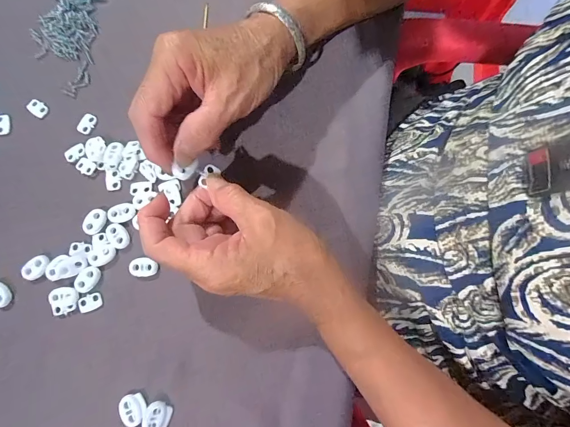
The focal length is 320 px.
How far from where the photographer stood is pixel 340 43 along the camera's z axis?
0.297 meters

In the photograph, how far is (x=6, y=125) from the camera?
11.36 inches

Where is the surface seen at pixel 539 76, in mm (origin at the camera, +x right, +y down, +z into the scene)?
(152, -82, 191)

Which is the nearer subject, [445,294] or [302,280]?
[302,280]

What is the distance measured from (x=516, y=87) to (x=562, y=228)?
3.99 inches

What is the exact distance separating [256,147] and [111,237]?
0.469 feet

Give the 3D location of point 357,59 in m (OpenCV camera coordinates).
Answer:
(0.068, -0.143, 0.296)

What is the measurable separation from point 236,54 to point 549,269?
0.701ft

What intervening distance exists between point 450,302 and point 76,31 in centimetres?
40.5

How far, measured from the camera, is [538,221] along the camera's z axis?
0.560 ft

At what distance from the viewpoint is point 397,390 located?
0.201 metres

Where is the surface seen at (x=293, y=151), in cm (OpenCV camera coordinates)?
(0.8, -5.5, 28.1)

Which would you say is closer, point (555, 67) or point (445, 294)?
point (555, 67)

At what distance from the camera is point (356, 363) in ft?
0.665

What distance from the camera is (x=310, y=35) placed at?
0.788 feet

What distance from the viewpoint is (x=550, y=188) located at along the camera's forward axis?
16.8 cm

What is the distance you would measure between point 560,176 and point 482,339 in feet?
0.428

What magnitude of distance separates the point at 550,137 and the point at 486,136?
0.050 metres

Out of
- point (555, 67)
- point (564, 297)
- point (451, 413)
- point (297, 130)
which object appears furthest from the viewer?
point (297, 130)

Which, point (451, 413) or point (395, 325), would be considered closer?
point (451, 413)

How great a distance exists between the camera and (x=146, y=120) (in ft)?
0.648

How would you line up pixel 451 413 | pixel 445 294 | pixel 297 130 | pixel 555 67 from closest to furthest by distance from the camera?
pixel 555 67, pixel 451 413, pixel 445 294, pixel 297 130

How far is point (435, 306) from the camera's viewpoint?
0.248 meters
